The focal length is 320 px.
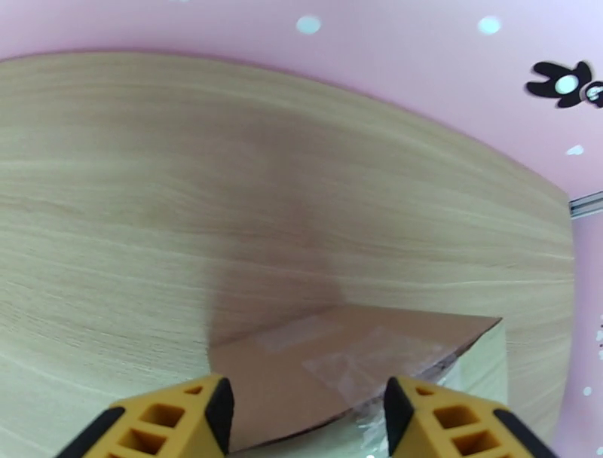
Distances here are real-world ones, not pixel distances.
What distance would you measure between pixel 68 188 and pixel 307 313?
0.25 m

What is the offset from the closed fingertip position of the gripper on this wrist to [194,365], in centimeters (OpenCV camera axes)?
(-9.5, 6.0, 14.3)

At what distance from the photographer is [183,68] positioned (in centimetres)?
27.2

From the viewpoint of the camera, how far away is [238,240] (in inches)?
10.41

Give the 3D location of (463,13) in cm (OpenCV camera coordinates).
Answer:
(14.1, -19.9, 20.0)

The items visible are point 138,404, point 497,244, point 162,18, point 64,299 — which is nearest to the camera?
point 138,404

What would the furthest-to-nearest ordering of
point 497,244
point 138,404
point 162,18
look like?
point 497,244, point 162,18, point 138,404

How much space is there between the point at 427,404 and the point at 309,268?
0.704ft

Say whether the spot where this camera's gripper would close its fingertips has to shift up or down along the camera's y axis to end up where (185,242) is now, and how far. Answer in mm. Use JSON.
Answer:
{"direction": "up", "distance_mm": 42}

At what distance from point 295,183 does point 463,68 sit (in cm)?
22.3

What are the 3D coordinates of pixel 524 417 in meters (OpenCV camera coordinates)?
(0.370, 0.310, 0.357)

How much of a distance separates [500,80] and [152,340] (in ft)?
1.43

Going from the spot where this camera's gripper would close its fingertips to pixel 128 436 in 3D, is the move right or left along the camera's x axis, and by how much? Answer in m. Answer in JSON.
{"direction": "left", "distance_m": 0.043}

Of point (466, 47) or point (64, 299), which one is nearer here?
point (64, 299)

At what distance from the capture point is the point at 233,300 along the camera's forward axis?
0.25 meters

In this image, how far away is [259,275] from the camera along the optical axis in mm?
265

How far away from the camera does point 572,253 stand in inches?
18.50

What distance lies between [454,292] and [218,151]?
294mm

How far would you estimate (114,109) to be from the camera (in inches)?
9.57

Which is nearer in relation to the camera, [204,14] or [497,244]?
[204,14]

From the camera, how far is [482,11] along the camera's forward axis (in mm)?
190

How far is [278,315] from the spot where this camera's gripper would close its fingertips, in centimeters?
17.7

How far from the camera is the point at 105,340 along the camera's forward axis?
0.693 feet

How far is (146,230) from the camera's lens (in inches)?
9.44

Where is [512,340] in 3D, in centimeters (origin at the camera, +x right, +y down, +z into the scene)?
(29.4, 15.2, 35.9)

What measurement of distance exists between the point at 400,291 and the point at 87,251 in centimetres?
29.7

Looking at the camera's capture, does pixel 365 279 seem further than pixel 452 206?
No
